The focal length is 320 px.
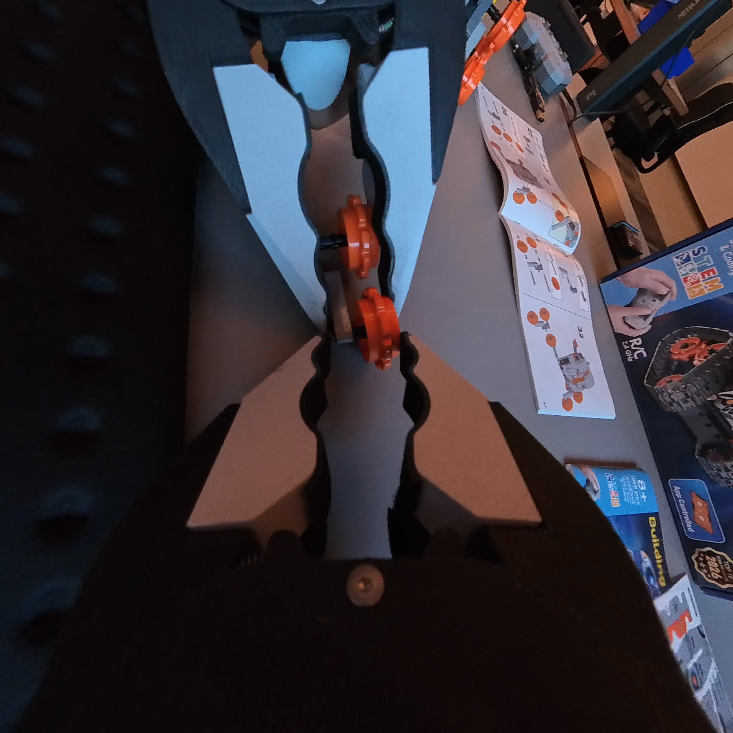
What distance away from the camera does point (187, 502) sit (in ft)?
0.221

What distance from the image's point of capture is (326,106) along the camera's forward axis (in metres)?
0.131

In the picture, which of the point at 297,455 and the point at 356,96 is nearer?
the point at 297,455

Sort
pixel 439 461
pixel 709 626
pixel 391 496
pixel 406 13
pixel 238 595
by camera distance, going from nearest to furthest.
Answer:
pixel 238 595 < pixel 439 461 < pixel 406 13 < pixel 391 496 < pixel 709 626

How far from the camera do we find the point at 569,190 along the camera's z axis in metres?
0.410

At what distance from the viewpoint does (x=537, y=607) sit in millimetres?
47

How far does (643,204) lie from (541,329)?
4.941m

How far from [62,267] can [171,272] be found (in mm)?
29

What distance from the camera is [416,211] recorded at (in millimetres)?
129

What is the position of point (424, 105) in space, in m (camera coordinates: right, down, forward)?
(0.021, -0.092, 0.111)

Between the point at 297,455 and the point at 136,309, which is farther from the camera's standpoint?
the point at 136,309

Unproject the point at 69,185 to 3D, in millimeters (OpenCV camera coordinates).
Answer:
(-96, -59, 104)

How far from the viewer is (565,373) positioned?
0.895 feet

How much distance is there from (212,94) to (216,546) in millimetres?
125

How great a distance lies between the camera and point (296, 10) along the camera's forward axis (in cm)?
9.1

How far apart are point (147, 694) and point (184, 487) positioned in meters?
0.035

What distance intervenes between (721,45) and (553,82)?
688.4 cm

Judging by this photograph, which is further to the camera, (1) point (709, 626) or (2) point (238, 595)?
(1) point (709, 626)

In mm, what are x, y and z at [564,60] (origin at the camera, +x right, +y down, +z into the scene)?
(275, -423, 434)

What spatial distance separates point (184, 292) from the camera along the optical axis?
124 millimetres

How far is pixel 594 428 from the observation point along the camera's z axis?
0.276 m

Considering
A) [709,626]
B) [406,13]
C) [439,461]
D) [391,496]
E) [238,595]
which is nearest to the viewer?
[238,595]

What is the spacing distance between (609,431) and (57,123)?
39.9cm
